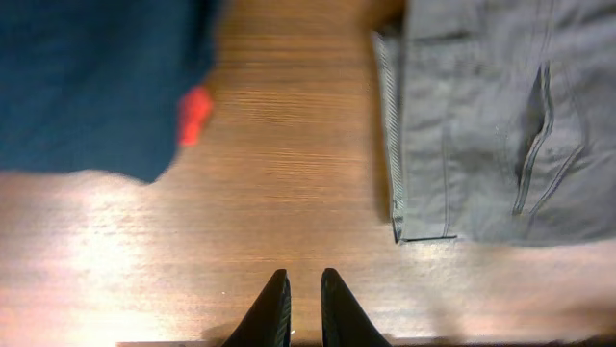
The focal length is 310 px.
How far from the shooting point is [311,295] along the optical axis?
0.330m

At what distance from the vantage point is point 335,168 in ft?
0.855

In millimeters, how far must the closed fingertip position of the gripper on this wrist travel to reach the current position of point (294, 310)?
272

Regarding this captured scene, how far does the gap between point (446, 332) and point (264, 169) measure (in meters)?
0.302

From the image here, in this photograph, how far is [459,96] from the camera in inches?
8.36

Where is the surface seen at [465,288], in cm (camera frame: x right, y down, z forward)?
(17.0, 12.5, 33.8)

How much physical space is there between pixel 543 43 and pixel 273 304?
0.230 m

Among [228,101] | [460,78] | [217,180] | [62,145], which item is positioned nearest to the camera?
[62,145]

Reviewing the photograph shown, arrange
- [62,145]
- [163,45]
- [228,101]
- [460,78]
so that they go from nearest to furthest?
[163,45], [62,145], [460,78], [228,101]

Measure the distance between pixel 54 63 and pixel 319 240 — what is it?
0.754 feet

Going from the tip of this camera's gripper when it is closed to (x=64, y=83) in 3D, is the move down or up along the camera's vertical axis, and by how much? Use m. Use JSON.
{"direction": "up", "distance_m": 0.075}

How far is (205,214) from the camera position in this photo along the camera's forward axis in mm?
276

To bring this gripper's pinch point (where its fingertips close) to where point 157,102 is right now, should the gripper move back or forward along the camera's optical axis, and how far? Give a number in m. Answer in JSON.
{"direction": "forward", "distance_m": 0.060}

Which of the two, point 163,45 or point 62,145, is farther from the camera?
point 62,145

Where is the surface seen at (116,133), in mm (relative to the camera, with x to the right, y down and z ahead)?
(-101, -21, 163)

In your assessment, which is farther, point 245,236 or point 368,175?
point 245,236

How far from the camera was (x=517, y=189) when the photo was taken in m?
0.248

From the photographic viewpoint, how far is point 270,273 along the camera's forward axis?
0.313 m

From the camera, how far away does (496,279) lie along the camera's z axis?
333mm

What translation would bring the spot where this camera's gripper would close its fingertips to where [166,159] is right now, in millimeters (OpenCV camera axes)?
(-85, -42, 93)

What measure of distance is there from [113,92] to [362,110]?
162mm

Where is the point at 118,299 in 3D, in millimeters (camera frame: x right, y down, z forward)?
(-197, 130, 321)

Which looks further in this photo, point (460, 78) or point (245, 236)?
point (245, 236)

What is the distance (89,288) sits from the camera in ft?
1.023

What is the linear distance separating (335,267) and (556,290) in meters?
0.257

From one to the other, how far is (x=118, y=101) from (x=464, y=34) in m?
0.198

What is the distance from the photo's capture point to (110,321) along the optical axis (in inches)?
13.23
